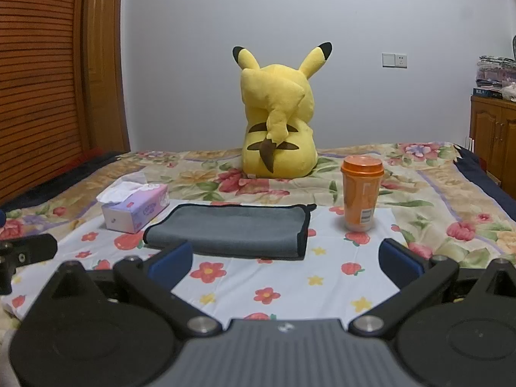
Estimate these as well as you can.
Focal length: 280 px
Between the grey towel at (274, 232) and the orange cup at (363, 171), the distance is 19.4 centimeters.
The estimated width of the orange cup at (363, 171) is 6.5 centimeters.
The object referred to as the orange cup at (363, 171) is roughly 14.5 centimeters long.
